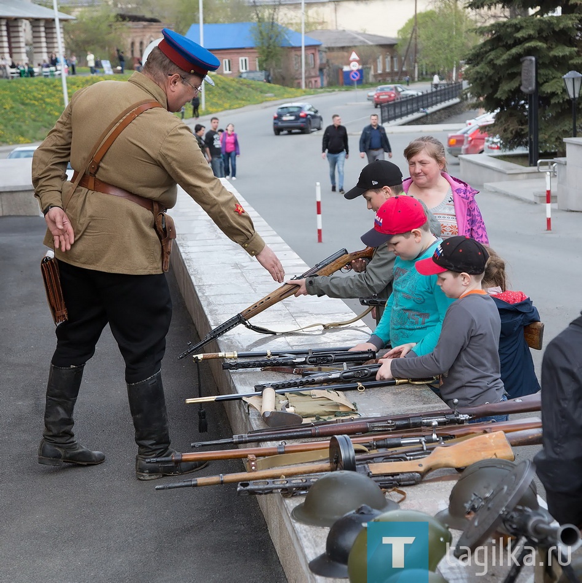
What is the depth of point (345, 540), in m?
2.984
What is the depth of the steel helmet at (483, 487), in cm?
315.0
